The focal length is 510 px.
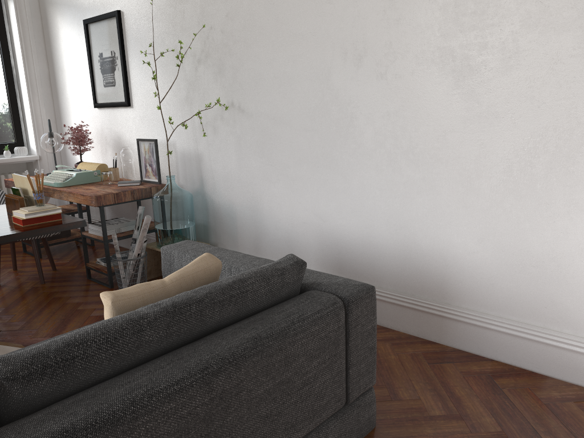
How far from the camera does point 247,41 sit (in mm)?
3463

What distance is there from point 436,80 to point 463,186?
1.86 feet

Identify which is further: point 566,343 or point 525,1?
point 566,343

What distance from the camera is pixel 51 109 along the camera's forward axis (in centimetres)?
561

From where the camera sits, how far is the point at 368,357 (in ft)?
6.69

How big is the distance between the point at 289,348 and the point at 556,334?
5.02 feet

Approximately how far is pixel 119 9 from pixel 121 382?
399cm

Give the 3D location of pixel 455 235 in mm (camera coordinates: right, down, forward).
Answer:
(881, 28, 2726)

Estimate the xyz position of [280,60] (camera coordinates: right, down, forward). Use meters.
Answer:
(-0.07, -1.11, 3.30)

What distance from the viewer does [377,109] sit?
2.89 meters

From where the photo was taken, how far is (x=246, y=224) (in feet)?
12.6

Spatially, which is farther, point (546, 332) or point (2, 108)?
point (2, 108)

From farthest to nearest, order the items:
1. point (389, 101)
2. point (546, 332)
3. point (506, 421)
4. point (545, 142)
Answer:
1. point (389, 101)
2. point (546, 332)
3. point (545, 142)
4. point (506, 421)

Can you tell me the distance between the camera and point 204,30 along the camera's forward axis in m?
3.73

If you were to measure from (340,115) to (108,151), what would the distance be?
9.44 feet

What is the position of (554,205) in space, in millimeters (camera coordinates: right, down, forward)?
(1227, -117, 2362)

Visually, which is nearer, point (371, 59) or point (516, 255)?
point (516, 255)

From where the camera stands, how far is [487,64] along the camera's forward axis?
2437 millimetres

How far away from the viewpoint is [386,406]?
7.56 ft

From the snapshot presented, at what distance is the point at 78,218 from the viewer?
293cm

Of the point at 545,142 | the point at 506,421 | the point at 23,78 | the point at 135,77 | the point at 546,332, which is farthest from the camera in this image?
the point at 23,78

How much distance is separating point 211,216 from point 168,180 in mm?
460

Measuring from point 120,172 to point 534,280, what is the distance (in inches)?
152
